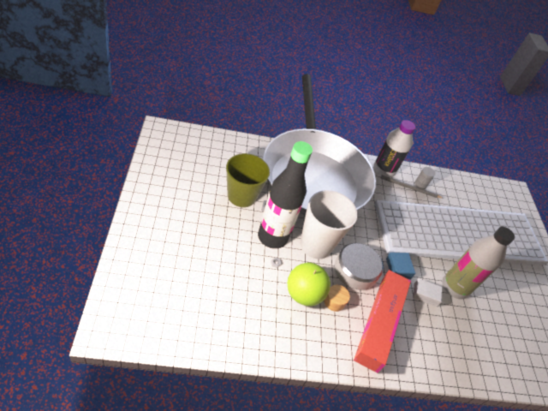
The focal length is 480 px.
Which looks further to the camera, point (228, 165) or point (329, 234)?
point (228, 165)

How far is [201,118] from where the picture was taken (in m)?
1.999

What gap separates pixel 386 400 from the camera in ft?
4.552

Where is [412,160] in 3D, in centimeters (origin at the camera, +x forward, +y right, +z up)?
(210.3, 60.7, 19.7)

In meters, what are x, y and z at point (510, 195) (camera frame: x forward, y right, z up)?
(1.130, 0.559, 0.023)

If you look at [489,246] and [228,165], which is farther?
[228,165]

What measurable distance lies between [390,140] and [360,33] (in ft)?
6.300

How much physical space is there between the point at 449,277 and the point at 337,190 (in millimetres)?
283

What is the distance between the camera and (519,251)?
99.6cm

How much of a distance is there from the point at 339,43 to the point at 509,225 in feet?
6.024

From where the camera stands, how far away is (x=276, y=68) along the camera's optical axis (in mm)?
2342

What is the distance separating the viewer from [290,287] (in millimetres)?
799

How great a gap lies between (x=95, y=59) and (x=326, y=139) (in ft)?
3.855

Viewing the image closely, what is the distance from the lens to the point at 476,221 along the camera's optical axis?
3.364ft

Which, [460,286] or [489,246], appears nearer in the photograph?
[489,246]

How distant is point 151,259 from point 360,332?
0.379 meters

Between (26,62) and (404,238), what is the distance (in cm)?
163.2

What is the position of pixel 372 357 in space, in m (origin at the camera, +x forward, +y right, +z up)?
(0.753, 0.154, -0.238)

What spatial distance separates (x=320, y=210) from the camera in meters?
0.891

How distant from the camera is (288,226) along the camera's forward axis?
845 millimetres

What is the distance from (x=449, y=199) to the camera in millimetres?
1077
